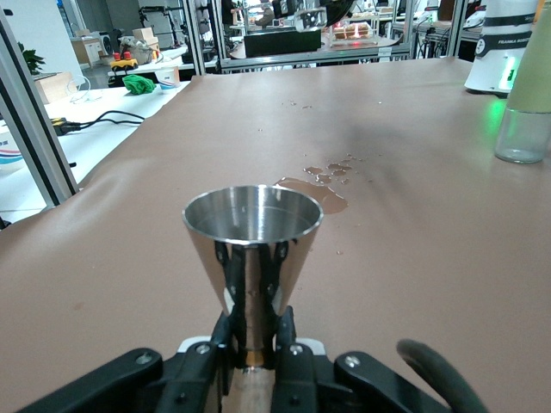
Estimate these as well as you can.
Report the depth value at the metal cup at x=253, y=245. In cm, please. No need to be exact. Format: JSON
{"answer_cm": 10}
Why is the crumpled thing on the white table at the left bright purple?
It's actually green, not purple.
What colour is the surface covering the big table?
The table's covering is brown.
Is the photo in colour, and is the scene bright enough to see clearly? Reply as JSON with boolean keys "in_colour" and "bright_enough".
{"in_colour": true, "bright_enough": true}
